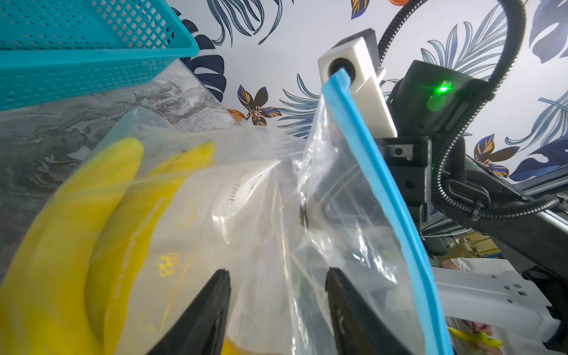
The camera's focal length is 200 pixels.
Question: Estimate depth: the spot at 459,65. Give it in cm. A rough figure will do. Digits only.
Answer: 42

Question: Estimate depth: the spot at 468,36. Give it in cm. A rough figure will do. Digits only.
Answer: 39

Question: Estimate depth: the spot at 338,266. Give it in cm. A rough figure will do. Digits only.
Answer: 11

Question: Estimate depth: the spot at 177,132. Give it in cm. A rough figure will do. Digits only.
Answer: 35

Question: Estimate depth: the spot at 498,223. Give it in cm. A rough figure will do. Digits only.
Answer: 22

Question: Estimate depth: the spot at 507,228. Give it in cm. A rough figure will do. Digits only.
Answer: 22

